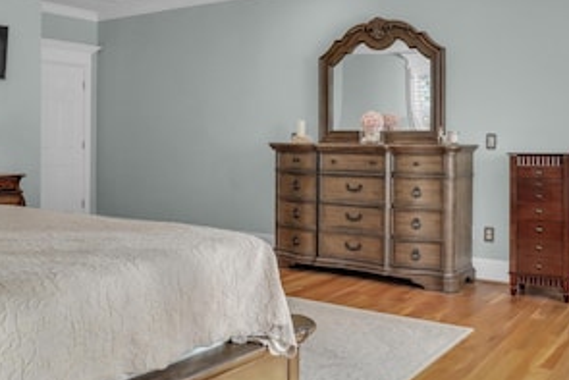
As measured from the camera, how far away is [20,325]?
1.54m

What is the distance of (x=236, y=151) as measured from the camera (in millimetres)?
6446

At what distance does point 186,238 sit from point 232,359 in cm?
43

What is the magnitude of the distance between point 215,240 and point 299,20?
407 cm

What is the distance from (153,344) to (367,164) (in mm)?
3369

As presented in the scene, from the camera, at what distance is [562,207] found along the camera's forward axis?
443 centimetres

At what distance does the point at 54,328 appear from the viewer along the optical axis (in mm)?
1618

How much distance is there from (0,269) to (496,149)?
4029 mm

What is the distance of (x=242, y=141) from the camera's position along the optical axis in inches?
252

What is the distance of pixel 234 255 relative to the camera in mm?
2209

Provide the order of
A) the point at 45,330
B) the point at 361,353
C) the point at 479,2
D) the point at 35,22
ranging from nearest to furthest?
the point at 45,330
the point at 361,353
the point at 479,2
the point at 35,22

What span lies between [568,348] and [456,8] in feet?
9.09

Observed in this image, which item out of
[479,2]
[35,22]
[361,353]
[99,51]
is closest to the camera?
[361,353]

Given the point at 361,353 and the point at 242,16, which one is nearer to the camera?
the point at 361,353

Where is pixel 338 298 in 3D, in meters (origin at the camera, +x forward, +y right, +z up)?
(4.54, 0.37, -0.74)

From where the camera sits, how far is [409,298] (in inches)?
179

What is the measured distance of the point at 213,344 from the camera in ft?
6.87

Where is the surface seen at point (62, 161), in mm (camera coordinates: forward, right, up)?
(7187, -2433, 323)

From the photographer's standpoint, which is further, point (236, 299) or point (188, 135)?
point (188, 135)

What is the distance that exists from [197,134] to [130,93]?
1.07 metres

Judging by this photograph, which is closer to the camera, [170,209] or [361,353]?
[361,353]

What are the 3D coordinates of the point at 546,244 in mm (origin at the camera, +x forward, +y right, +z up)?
(4518, 1797, -366)

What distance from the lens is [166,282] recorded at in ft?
6.39
